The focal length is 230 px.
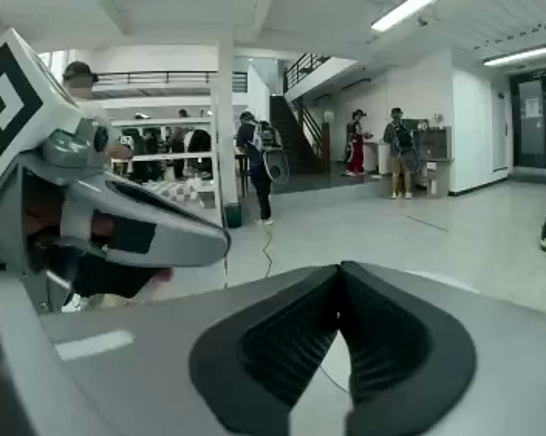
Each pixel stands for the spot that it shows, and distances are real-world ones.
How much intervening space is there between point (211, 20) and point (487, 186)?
5.62 metres

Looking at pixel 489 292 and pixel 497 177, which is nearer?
pixel 489 292

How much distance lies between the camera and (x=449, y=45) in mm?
2410

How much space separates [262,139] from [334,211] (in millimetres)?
1543

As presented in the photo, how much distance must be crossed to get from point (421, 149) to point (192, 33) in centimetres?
430.4

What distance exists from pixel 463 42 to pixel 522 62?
1642 mm

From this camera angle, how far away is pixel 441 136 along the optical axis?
3.07 m

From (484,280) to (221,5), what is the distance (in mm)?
3940

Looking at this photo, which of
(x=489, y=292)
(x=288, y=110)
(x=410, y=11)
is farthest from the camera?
(x=288, y=110)

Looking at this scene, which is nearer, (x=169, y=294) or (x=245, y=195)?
(x=169, y=294)

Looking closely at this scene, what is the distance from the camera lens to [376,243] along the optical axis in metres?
2.33

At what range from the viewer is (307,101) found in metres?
5.21

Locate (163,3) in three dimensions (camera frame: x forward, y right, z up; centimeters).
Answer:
(207.2, -153.7, 236.8)

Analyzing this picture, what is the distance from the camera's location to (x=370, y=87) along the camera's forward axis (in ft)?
14.22

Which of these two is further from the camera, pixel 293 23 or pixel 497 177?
pixel 497 177

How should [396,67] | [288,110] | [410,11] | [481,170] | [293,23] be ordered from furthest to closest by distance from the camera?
[288,110], [396,67], [481,170], [293,23], [410,11]

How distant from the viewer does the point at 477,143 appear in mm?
2968

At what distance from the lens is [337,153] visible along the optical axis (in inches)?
202.00

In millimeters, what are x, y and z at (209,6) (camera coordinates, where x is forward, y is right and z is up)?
(2191, -976, 2455)

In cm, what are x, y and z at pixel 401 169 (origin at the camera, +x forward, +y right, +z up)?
(337.3, 208.0, 73.0)

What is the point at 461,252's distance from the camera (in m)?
1.76

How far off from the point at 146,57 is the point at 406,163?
5.02 m

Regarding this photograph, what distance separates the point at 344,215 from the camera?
10.735 feet
